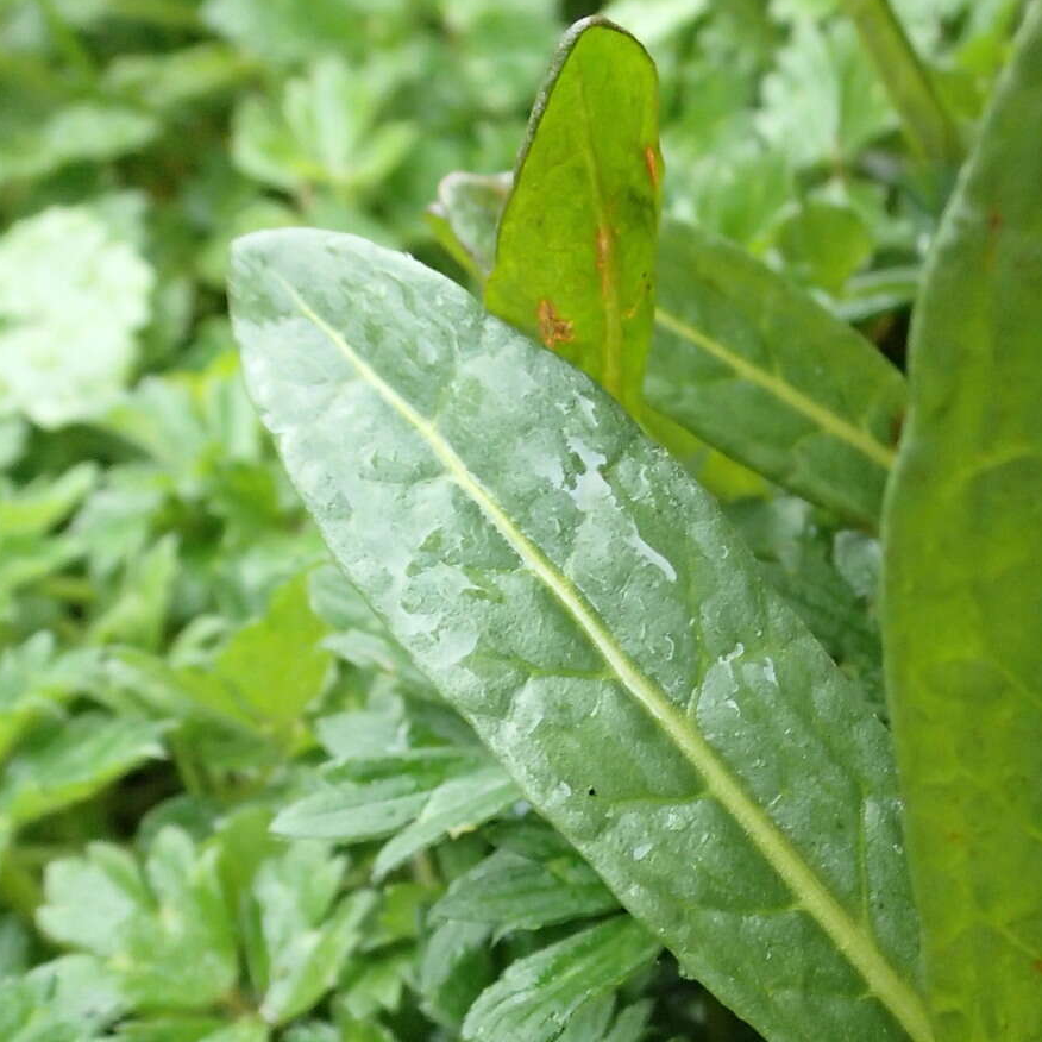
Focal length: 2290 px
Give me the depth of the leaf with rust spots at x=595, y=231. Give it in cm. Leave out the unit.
14.9
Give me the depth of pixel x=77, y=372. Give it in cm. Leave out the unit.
25.0
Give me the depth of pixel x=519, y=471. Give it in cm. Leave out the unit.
14.5
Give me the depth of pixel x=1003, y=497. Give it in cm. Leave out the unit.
11.3
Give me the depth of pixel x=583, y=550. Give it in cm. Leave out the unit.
14.5
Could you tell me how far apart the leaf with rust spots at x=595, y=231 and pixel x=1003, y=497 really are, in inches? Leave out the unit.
1.9
